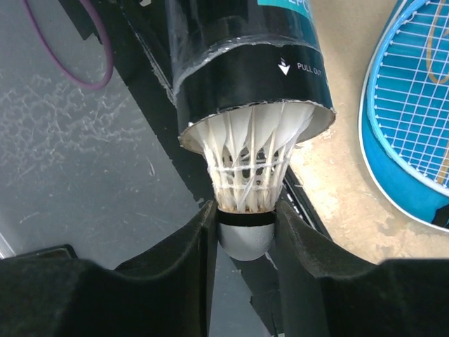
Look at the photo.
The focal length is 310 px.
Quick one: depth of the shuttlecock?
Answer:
11.6 cm
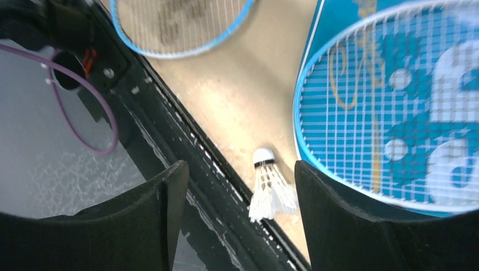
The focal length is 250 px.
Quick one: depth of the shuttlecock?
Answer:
26.5 cm
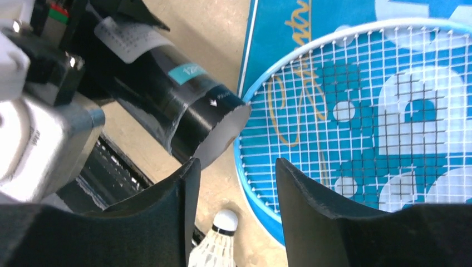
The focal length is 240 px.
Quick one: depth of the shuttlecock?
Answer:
27.0 cm
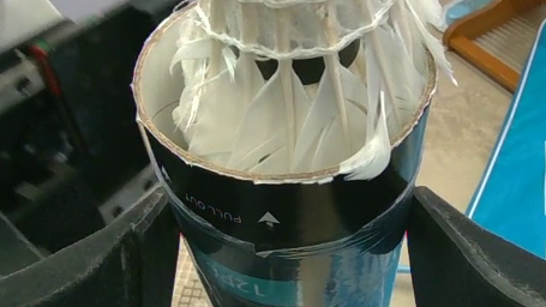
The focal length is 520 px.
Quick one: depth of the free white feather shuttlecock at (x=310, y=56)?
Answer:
8.9 cm
